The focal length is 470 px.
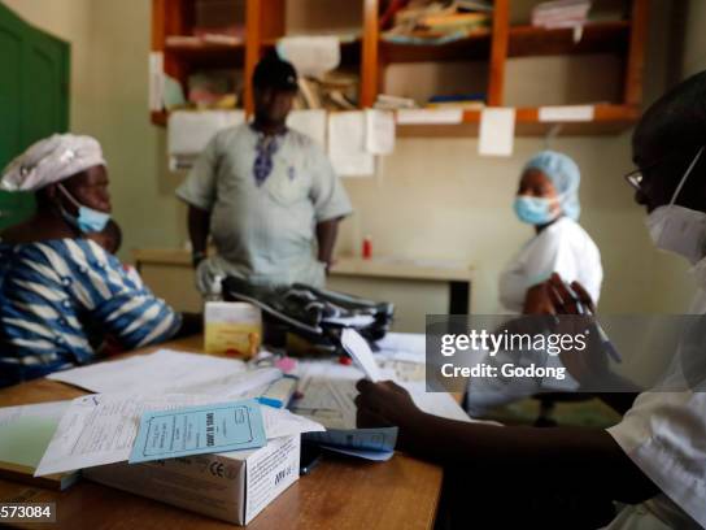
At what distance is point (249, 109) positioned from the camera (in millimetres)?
2463

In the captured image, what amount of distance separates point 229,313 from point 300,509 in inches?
25.5

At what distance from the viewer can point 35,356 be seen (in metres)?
0.96

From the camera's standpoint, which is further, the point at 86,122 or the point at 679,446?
the point at 86,122

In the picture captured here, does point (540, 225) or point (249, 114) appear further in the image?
point (249, 114)

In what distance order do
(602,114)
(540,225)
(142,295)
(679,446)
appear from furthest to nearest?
1. (602,114)
2. (540,225)
3. (142,295)
4. (679,446)

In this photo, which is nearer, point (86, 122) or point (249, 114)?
point (249, 114)

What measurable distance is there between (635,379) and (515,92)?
7.04 feet

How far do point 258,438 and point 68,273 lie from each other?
0.73 m

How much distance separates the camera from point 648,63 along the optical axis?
2.32m

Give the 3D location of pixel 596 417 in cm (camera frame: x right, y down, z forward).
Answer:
(65, 41, 126)

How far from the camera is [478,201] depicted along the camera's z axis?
8.66 feet

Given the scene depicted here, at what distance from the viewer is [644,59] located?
7.41ft

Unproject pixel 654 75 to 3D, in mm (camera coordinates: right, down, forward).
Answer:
(1498, -937, 2318)

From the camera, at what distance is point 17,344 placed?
950 mm

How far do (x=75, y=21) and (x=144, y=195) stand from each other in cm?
116

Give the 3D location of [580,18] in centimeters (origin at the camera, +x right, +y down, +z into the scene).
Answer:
(104, -113, 214)

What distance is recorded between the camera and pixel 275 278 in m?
1.83

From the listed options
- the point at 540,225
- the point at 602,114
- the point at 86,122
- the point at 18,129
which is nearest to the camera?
the point at 540,225

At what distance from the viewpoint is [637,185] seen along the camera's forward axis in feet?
2.72

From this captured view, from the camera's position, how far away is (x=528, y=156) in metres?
2.54

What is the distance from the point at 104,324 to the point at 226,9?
2.43m

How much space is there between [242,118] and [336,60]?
582 millimetres
